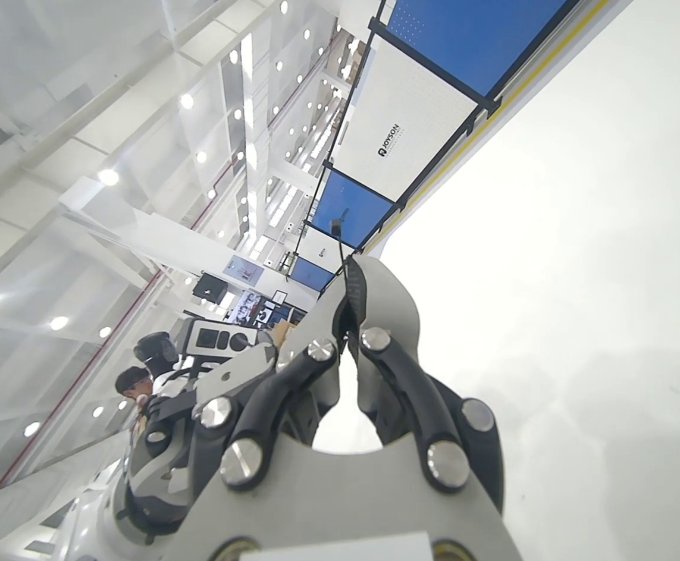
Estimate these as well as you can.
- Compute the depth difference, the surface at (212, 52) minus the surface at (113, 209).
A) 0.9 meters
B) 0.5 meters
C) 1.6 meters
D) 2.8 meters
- A
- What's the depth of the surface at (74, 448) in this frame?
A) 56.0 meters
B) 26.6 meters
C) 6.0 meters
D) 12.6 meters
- C
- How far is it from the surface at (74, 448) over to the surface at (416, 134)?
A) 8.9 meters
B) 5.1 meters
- A
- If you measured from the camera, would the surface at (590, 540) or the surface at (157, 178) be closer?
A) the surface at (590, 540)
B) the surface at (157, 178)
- A
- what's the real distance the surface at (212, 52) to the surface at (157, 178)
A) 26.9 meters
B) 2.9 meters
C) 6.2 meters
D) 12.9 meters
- B
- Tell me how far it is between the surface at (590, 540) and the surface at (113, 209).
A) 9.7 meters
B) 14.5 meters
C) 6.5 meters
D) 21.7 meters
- C
